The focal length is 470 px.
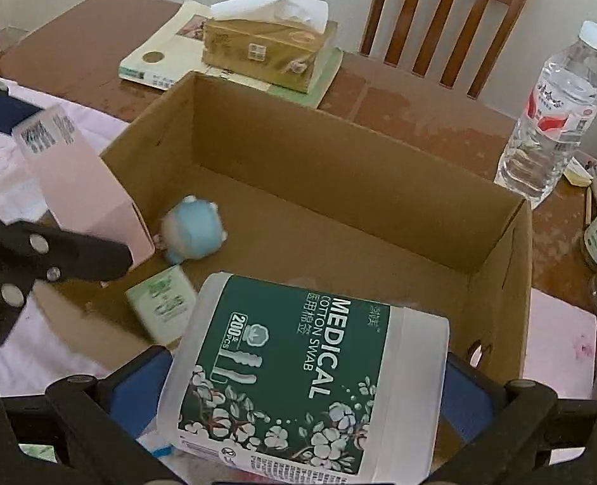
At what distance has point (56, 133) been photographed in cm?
18.3

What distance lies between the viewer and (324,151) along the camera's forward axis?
36.9 centimetres

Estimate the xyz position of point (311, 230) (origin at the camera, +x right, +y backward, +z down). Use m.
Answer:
(0.011, -0.411, -0.010)

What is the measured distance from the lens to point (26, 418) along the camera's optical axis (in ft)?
0.25

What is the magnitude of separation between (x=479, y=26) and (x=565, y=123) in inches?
33.47

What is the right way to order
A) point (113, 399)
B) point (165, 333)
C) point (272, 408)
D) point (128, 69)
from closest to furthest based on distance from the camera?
point (113, 399) → point (272, 408) → point (165, 333) → point (128, 69)

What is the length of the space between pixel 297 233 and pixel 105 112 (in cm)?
25.7

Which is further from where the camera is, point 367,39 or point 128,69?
point 367,39

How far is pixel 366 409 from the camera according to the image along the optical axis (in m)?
0.12

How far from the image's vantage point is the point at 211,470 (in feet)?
0.88

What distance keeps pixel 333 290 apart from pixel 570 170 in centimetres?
38.0

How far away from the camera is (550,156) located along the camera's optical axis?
0.42 m

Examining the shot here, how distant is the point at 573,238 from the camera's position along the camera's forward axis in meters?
0.48

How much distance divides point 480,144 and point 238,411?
1.700 feet

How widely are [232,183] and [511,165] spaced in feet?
0.95

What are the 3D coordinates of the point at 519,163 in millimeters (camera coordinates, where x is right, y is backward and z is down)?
(232, -451, -83)

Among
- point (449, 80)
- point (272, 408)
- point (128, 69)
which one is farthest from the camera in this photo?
point (449, 80)

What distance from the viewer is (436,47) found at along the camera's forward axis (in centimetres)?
116.0

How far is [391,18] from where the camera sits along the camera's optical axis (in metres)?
1.15

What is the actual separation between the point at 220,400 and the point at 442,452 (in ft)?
0.64

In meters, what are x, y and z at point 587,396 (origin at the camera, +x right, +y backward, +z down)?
(0.260, -0.350, 0.138)

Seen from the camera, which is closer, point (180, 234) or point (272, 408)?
point (272, 408)

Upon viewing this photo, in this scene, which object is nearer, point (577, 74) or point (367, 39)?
point (577, 74)
